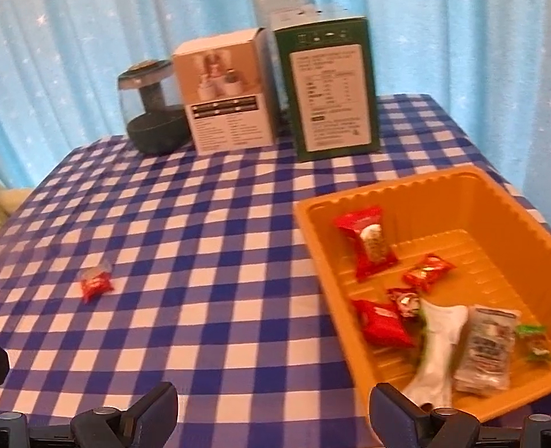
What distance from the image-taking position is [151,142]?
751 mm

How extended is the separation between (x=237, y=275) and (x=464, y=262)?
0.240m

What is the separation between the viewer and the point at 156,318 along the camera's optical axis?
1.400 feet

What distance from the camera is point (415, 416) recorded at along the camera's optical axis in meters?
0.091

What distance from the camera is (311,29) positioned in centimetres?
52.5

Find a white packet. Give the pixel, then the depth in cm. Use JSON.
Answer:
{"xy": [438, 349], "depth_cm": 30.3}

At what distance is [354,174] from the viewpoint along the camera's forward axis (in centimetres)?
57.7

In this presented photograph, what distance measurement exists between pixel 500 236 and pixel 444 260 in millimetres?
66

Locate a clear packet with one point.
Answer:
(487, 349)

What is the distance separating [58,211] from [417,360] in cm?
61.1

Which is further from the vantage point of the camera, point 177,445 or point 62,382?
point 62,382

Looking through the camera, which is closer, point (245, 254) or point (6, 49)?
point (245, 254)

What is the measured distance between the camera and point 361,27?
0.524 metres

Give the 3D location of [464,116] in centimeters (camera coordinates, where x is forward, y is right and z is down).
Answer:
(87.6, 41.6, -24.9)

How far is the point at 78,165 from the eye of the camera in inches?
32.85

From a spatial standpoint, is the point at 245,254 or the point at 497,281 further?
the point at 245,254

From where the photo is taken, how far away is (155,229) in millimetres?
557

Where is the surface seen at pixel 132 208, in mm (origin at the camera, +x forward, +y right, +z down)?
(619, -212, -27)

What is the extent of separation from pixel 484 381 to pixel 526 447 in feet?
0.817
